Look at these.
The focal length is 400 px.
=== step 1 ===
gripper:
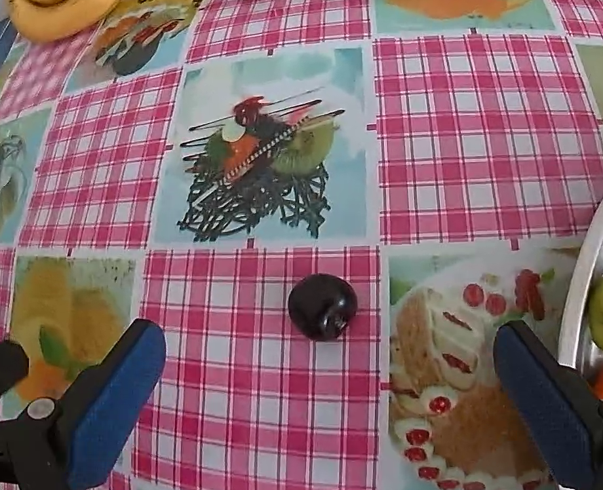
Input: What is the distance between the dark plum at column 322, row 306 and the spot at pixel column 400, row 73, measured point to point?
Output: 0.131 m
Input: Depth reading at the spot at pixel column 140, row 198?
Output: 0.216 m
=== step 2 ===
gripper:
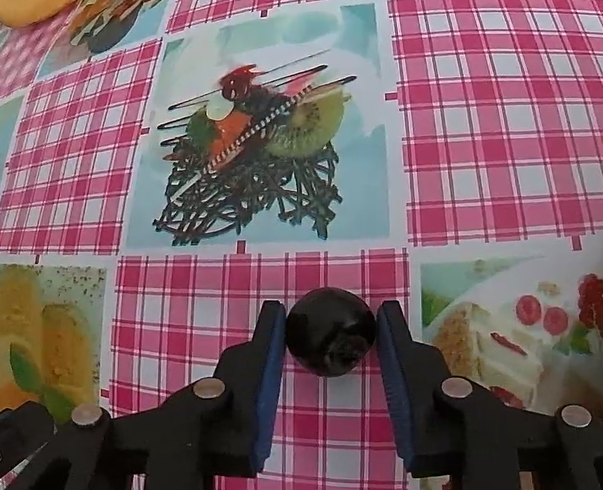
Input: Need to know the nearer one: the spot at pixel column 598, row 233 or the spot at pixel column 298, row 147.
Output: the spot at pixel column 598, row 233
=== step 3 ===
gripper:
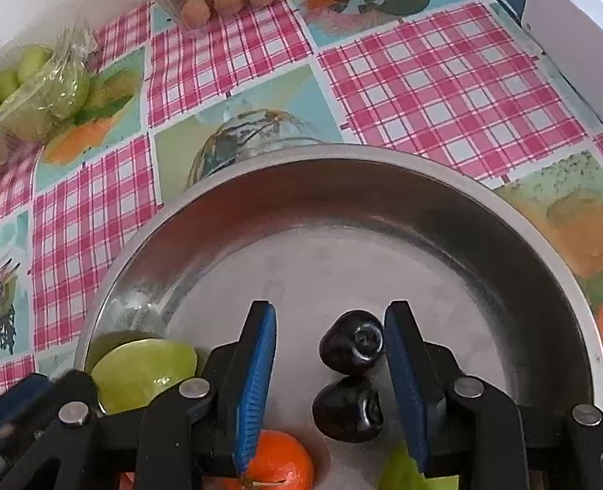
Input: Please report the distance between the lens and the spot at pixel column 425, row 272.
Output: 0.171 m
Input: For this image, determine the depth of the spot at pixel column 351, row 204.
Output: 0.183 m
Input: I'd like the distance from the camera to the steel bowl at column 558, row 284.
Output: 0.126 m
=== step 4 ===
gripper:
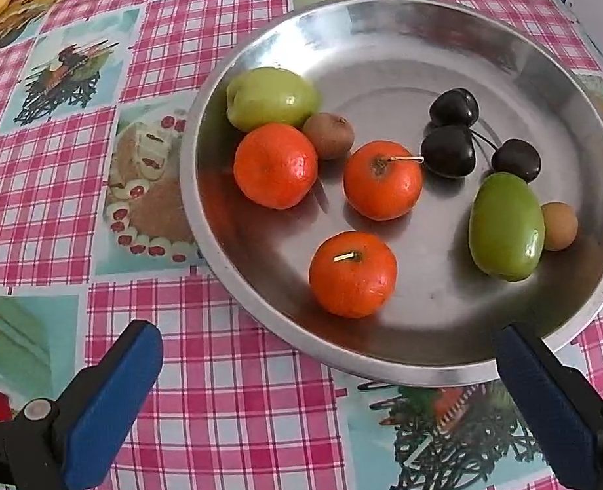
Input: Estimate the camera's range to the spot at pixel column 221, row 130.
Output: 0.198 m
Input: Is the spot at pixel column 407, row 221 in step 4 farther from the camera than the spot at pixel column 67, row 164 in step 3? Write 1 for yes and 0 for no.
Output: 0
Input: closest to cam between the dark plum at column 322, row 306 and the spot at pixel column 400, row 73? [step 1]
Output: the dark plum at column 322, row 306
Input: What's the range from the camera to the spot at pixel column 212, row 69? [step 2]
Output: 0.177 m
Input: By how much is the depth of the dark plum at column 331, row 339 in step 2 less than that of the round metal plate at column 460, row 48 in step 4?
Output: 0.112 m
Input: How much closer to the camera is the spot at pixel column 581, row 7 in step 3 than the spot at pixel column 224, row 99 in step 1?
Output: 0.075 m
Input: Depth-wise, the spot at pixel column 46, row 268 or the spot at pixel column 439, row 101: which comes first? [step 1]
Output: the spot at pixel column 439, row 101
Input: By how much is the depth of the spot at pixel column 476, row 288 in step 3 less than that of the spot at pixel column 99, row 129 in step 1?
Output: 0.083 m
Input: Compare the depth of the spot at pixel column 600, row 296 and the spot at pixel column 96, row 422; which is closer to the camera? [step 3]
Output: the spot at pixel column 96, row 422
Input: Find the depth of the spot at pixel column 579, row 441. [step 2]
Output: 0.056 m
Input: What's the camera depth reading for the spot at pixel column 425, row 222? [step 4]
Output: 0.193 m
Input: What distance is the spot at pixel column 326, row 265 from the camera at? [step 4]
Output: 0.159 m
